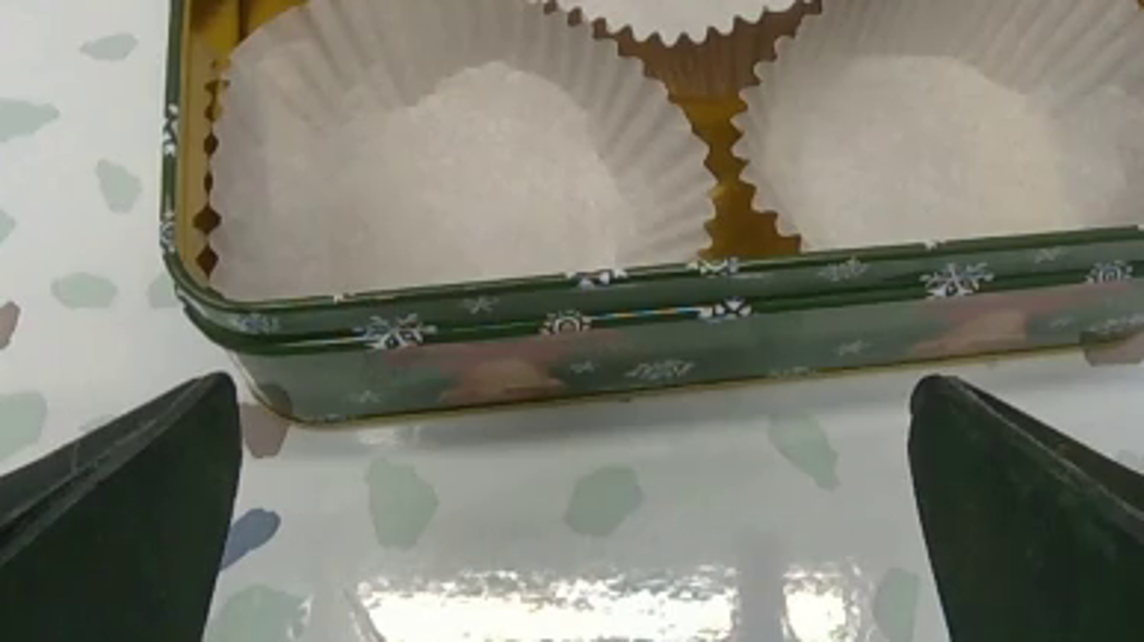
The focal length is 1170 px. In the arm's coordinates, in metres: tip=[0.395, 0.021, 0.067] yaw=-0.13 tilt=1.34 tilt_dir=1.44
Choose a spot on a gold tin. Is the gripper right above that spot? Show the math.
Gold tin: pixel (707, 323)
Where the gripper would land: (567, 516)
Error right in the image ≈ 0.020 m
Error up in the image ≈ 0.019 m
Image right, in the arm's axes = (cos(yaw), sin(yaw)) = (cos(-0.13), sin(-0.13)) = (0.992, -0.130)
Image up, in the arm's axes = (-sin(yaw), cos(yaw)) = (0.130, 0.992)
Move = error right · image right + error up · image up = 0.020 · (0.992, -0.130) + 0.019 · (0.130, 0.992) = (0.022, 0.016) m
New position = tip + move = (0.395, 0.021) + (0.022, 0.016) = (0.417, 0.037) m
Distance to move = √(0.022² + 0.016²) = 0.027 m
Lined up (within 0.02 m)? 0.027 ≥ 0.02, so no
